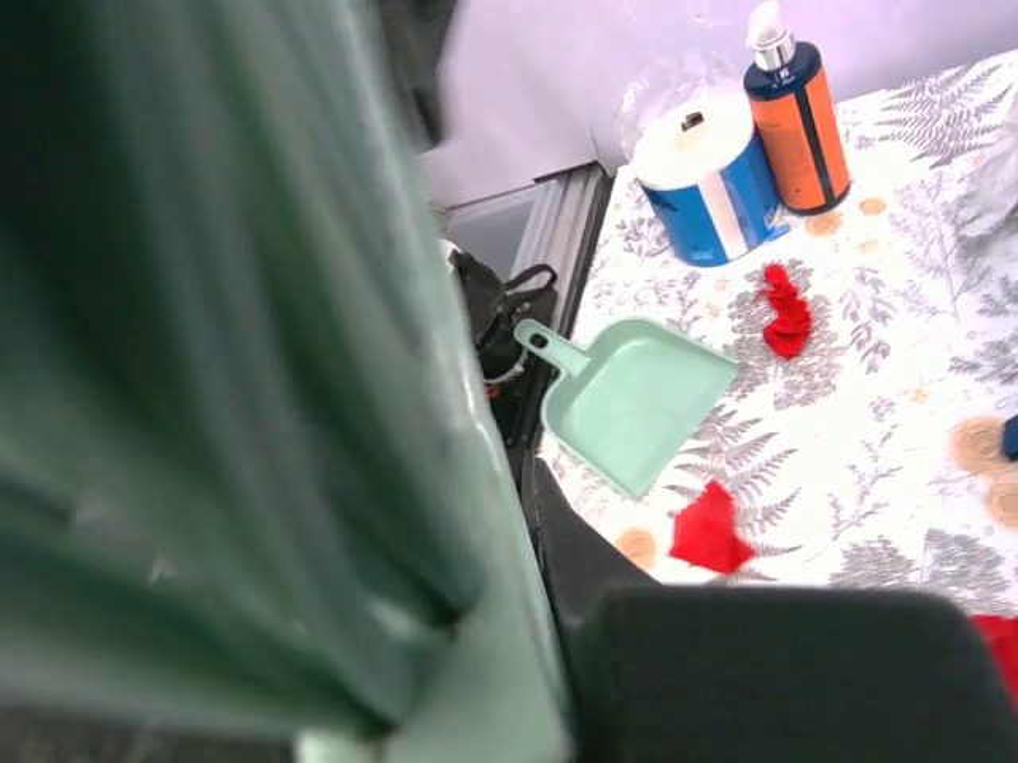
From this vantage point, how far off is the red scrap at pixel column 705, row 539? A rough figure will do.

It's 0.45m away.

Please work out how wide the red scrap at pixel column 705, row 539 is. A rough figure will do.

Roughly 0.06m.

Where along the depth axis is the mint-green dustpan, counting from the camera? A rough figure will do.

Around 0.56m.

If you measured straight from the handle at pixel column 552, row 348 to the mint-green dustpan at pixel column 630, row 396 with a ruler, what would you get? A rough figure will do.

The distance is about 0.09m.

